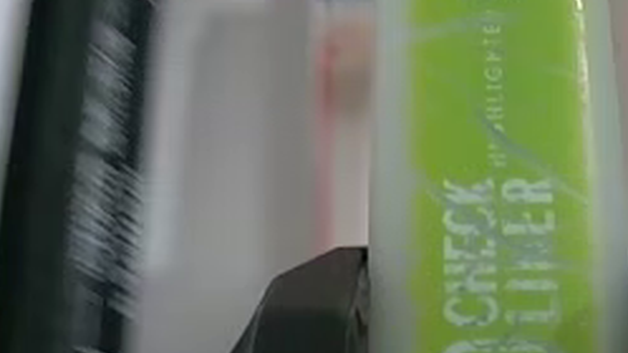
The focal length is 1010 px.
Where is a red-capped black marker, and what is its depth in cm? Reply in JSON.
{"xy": [69, 235], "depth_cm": 16.5}
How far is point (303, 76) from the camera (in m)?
0.188
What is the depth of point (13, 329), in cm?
15.7
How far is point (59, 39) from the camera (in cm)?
17.8
